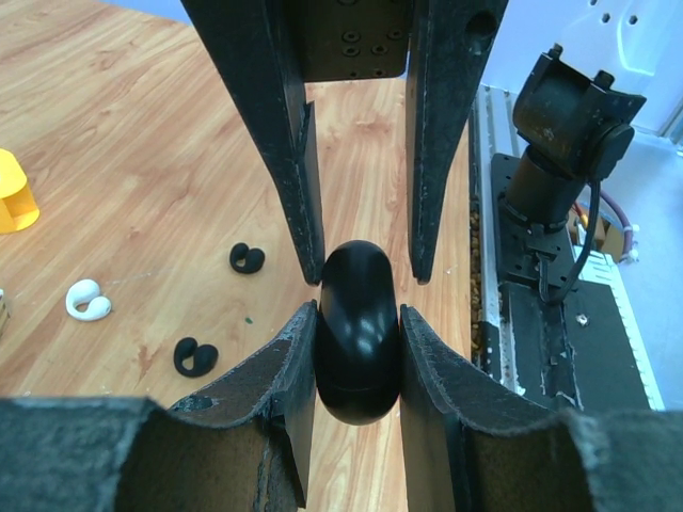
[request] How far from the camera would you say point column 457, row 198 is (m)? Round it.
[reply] 0.45
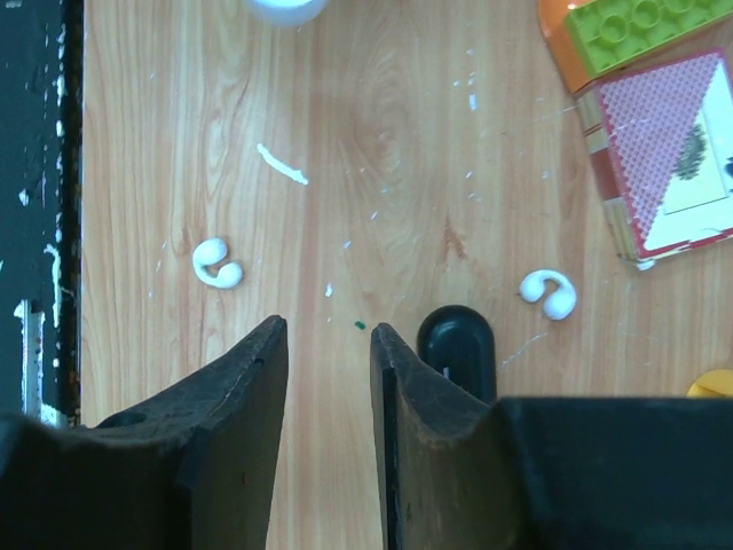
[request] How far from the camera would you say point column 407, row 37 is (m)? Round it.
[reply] 0.26
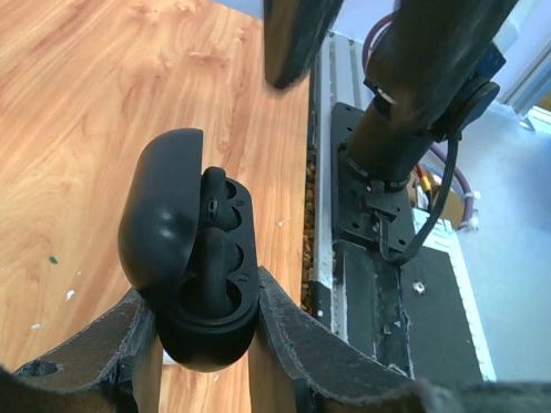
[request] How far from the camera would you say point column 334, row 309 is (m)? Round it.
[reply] 0.33
